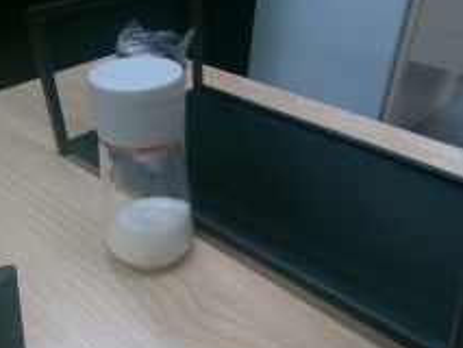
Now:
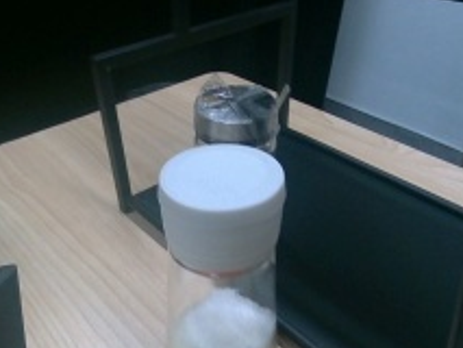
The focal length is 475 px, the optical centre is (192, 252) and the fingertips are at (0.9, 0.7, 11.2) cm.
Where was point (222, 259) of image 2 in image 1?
[138, 135]
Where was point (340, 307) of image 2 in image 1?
[247, 205]
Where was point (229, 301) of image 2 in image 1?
[153, 199]
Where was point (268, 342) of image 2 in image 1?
[185, 221]
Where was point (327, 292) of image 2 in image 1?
[236, 197]
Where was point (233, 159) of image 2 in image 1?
[143, 62]
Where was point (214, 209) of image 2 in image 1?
[128, 90]
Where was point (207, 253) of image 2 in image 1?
[126, 130]
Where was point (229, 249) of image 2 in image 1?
[143, 125]
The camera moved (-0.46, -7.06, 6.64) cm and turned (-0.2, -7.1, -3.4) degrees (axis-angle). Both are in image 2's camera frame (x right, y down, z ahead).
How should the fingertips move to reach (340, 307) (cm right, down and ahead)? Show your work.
Match in image 1: (247, 205)
Lens distortion: small
Without the rotation = (247, 205) rotated by (0.2, 7.1, 3.4) degrees = (311, 207)
Disparity in y = 207 - 307 = -100 px
Pixels from centre = 207 - 252 = -45 px
Depth = (focal length * move down - pixels from centre * move ahead) / disparity = (475 * (-7.06) - (-45) * 6.64) / (-100) = (-3353.5 - (-298.8)) / (-100) = -3054.7 / (-100) = 30.5 cm
Right of the camera = (x - centre x) * depth / focal length = (340 - 192) * 30.5 / 475 = 9.5 cm
Down from the camera = (y - centre y) * depth / focal length = (307 - 252) * 30.5 / 475 = 3.5 cm
Offset = (right, down, depth) - fingertips = (9.5, 3.5, 30.5) - (0.9, 0.7, 11.2) = (8.6, 2.8, 19.3) cm
Between the fingers? no
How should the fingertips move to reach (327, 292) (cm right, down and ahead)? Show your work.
Match in image 1: (236, 197)
Lens distortion: small
Without the rotation = (236, 197) rotated by (0.2, 7.1, 3.4) degrees = (300, 199)
Disparity in y = 199 - 292 = -93 px
Pixels from centre = 199 - 252 = -53 px
Depth = (focal length * move down - pixels from centre * move ahead) / disparity = (475 * (-7.06) - (-53) * 6.64) / (-93) = (-3353.5 - (-351.92)) / (-93) = -3001.58 / (-93) = 32.3 cm
Right of the camera = (x - centre x) * depth / focal length = (327 - 192) * 32.3 / 475 = 9.2 cm
Down from the camera = (y - centre y) * depth / focal length = (292 - 252) * 32.3 / 475 = 2.7 cm
Offset = (right, down, depth) - fingertips = (9.2, 2.7, 32.3) - (0.9, 0.7, 11.2) = (8.3, 2.0, 21.1) cm
Between the fingers? no
